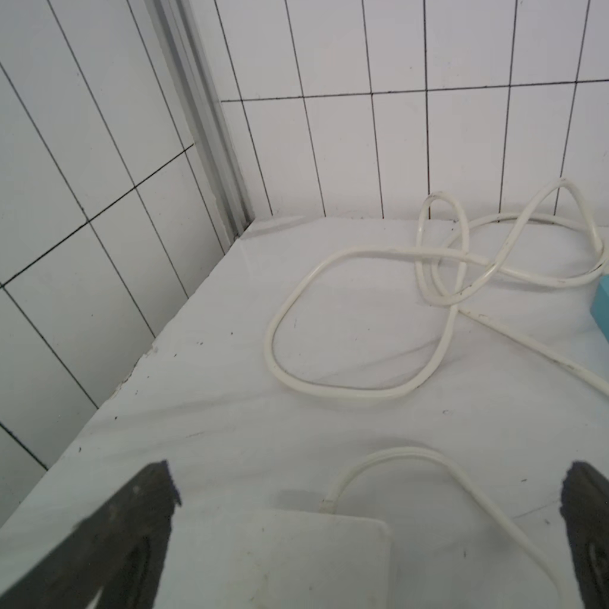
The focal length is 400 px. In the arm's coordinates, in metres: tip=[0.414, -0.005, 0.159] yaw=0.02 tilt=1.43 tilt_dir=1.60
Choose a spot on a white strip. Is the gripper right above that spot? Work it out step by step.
White strip: at (324, 551)
Going straight down, the gripper lands: below the image
Error right in the image ~ -0.027 m
Error up in the image ~ 0.031 m
Image right, in the arm's axes = (cos(yaw), sin(yaw)) = (cos(0.02), sin(0.02)) = (1.000, 0.020)
Image up, in the arm's axes = (-sin(yaw), cos(yaw)) = (-0.020, 1.000)
Move = error right * image right + error up * image up = -0.027 * (1.000, 0.020) + 0.031 * (-0.020, 1.000) = (-0.028, 0.030) m
Target = tip + move = (0.414, -0.005) + (-0.028, 0.030) = (0.386, 0.025) m
Length of the move = sqrt((-0.028)**2 + 0.030**2) = 0.041 m
Lined up (within 0.02 m)? 0.041 >= 0.02, so no
